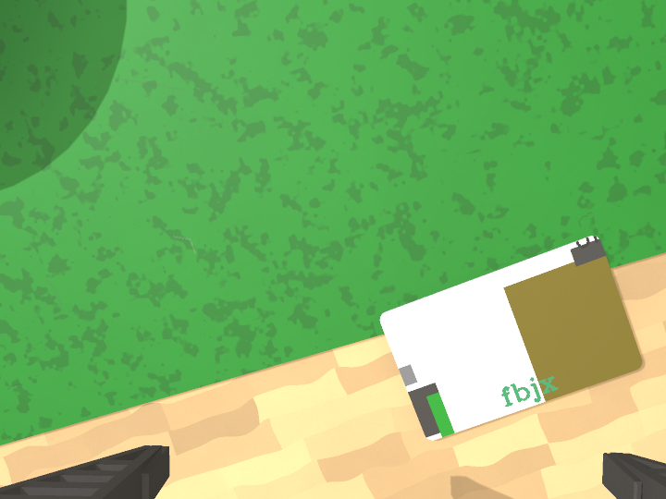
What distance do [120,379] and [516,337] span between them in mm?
154

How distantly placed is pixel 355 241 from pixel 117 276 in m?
0.09

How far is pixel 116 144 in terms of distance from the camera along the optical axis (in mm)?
236

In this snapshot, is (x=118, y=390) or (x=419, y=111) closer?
(x=419, y=111)

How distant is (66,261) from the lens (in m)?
0.24

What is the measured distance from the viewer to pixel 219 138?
0.766 ft

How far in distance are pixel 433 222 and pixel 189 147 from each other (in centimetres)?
9.5

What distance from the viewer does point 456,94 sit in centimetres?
22.7

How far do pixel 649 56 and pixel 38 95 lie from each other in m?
0.22

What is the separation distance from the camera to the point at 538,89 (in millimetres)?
225

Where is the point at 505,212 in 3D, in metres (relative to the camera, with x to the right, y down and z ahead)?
(0.063, -0.013, 0.232)

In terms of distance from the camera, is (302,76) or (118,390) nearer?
(302,76)

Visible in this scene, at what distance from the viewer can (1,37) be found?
9.17 inches

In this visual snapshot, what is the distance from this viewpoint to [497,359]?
0.782ft

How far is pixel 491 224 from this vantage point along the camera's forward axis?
232 millimetres

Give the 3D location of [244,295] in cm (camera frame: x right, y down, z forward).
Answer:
(-3.4, 1.8, 24.1)
